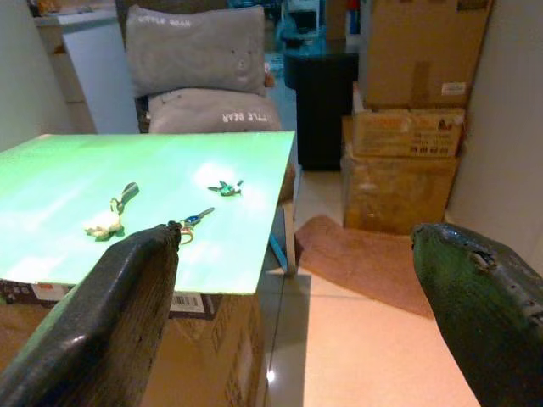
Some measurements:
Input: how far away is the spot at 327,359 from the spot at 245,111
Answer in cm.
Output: 70.9 centimeters or so.
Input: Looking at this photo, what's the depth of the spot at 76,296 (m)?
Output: Roughly 0.064 meters.
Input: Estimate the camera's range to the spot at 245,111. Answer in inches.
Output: Around 39.3 inches.
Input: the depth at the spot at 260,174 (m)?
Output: Approximately 0.531 meters.
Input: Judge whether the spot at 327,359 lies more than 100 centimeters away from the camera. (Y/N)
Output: N
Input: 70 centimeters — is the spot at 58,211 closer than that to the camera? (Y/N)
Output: Y
